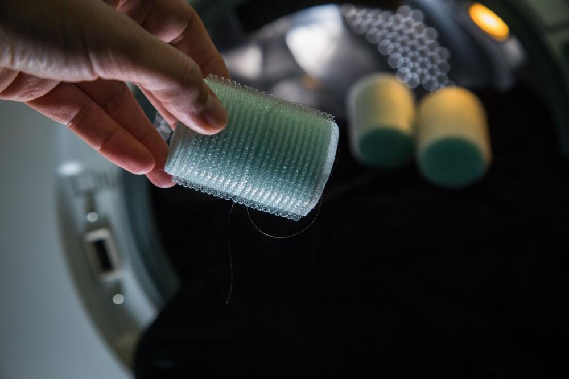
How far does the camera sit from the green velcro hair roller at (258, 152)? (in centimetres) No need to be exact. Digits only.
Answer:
32
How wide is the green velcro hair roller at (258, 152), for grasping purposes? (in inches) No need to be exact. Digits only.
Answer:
2
